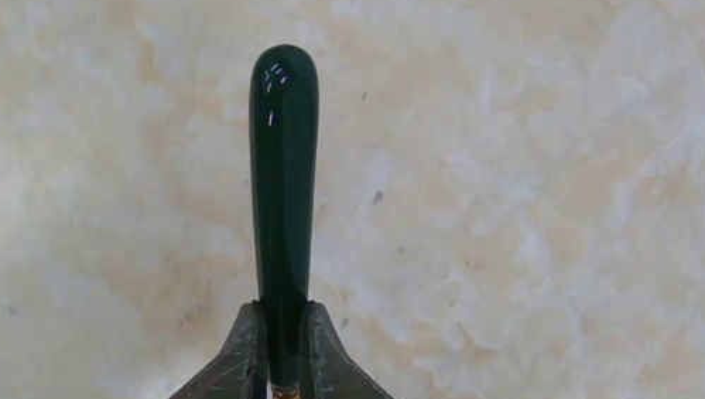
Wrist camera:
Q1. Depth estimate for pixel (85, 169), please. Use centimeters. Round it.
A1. Around 23 cm.

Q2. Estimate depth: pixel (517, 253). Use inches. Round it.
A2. Looks like 12 in.

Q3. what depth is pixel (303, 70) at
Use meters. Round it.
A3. I'd estimate 0.12 m.

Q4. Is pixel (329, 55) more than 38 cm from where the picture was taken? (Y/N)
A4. N

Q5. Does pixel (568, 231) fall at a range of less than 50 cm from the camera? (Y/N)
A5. Y

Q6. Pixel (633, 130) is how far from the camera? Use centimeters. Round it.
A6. Estimated at 33 cm.

